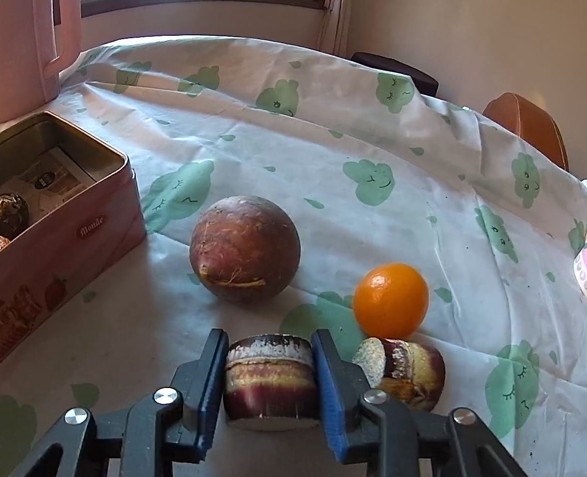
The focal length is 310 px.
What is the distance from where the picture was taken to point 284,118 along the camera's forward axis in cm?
27.9

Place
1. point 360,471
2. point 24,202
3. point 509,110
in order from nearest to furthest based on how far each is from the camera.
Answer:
1. point 360,471
2. point 24,202
3. point 509,110

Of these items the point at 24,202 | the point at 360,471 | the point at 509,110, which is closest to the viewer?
the point at 360,471

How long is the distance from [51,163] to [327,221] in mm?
217

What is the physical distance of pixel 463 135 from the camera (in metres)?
0.271

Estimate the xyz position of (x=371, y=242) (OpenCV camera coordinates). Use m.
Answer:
(0.048, 0.002, 0.184)

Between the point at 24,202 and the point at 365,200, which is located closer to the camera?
the point at 24,202

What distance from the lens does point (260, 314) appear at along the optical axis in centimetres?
13.6

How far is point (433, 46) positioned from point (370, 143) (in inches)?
86.76

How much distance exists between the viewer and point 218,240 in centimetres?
11.4

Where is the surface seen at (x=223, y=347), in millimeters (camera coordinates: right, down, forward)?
(-24, 38, 100)

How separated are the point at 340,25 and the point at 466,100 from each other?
3.453ft

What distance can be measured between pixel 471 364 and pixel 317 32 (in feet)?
7.538

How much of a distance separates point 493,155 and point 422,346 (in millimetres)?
266

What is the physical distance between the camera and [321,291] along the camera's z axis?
0.501 feet

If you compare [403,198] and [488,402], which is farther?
[403,198]

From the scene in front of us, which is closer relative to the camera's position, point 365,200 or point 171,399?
point 171,399

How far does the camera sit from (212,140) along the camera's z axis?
0.777 feet

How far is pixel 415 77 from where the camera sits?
158.3 centimetres

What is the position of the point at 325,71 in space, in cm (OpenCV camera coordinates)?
(3.7, -18.0, 29.2)

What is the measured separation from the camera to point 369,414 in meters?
0.069

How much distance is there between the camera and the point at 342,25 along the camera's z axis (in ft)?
5.837

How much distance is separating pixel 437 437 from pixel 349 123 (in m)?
0.275
